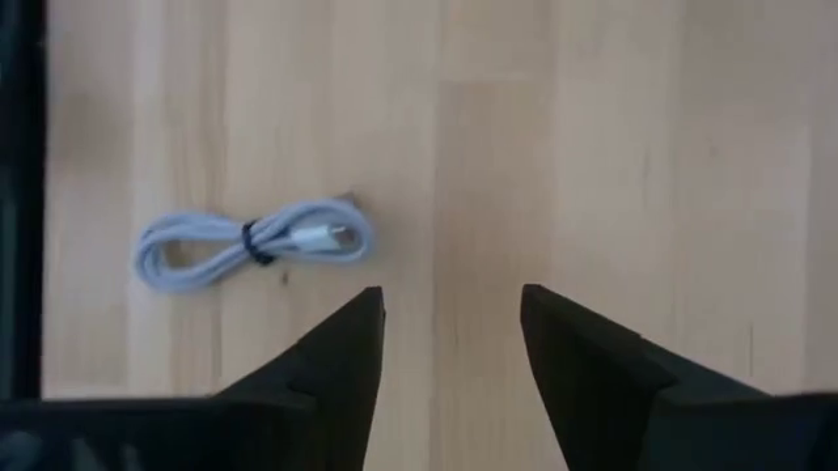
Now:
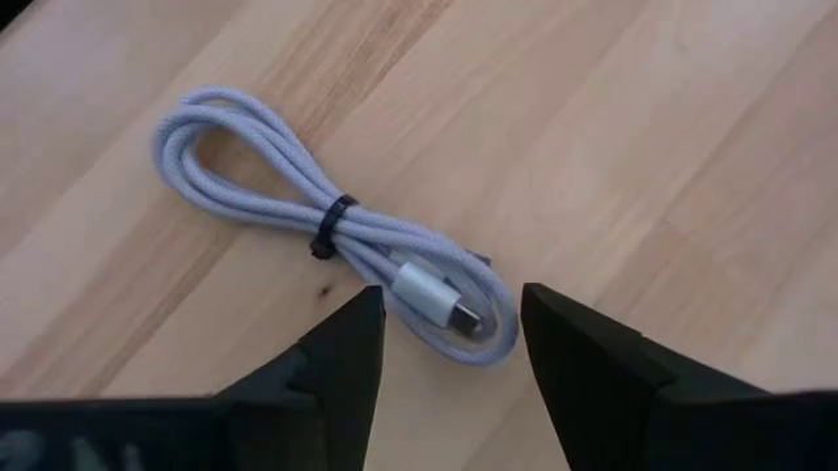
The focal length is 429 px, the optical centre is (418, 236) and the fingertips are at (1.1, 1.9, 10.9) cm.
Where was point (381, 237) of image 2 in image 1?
[277, 226]
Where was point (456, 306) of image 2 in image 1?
[331, 232]
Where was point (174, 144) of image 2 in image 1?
[150, 268]
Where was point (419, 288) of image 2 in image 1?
[309, 237]
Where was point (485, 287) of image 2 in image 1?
[339, 212]
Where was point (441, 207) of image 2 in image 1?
[308, 183]
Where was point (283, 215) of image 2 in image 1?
[226, 260]
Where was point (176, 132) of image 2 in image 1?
[149, 259]
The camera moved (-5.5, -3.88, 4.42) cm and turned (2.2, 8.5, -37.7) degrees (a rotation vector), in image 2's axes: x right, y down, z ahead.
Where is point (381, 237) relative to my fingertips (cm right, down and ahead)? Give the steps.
In image 1: (277, 226)
Lens distortion: small
Corrected for the turn = (277, 226) rotated by (-2.2, -8.5, 37.7) degrees = (241, 132)
Parallax in x = 241 - 381 = -140 px
Pixels from centre = 241 - 418 = -177 px
Depth = (focal length * move right - pixels from centre * move ahead) / parallax = (429 * (-5.5) - (-177) * 4.42) / (-140) = (-2359.5 - (-782.34)) / (-140) = -1577.16 / (-140) = 11.3 cm
Right of the camera = (x - centre x) * depth / focal length = (381 - 418) * 11.3 / 429 = -1.0 cm
Down from the camera = (y - centre y) * depth / focal length = (237 - 236) * 11.3 / 429 = 0.0 cm
Offset = (right, down, depth) - fingertips = (-1.0, 0.0, 11.3) - (1.1, 1.9, 10.9) = (-2.1, -1.9, 0.4) cm
Between the fingers? maybe
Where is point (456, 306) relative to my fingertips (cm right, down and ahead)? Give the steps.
In image 1: (331, 232)
Lens distortion: small
Corrected for the turn = (331, 232) rotated by (-2.2, -8.5, 37.7) degrees = (284, 172)
Parallax in x = 284 - 456 = -172 px
Pixels from centre = 284 - 418 = -134 px
Depth = (focal length * move right - pixels from centre * move ahead) / parallax = (429 * (-5.5) - (-134) * 4.42) / (-172) = (-2359.5 - (-592.28)) / (-172) = -1767.22 / (-172) = 10.3 cm
Right of the camera = (x - centre x) * depth / focal length = (456 - 418) * 10.3 / 429 = 0.9 cm
Down from the camera = (y - centre y) * depth / focal length = (306 - 236) * 10.3 / 429 = 1.7 cm
Offset = (right, down, depth) - fingertips = (0.9, 1.7, 10.3) - (1.1, 1.9, 10.9) = (-0.2, -0.2, -0.6) cm
Between the fingers? yes
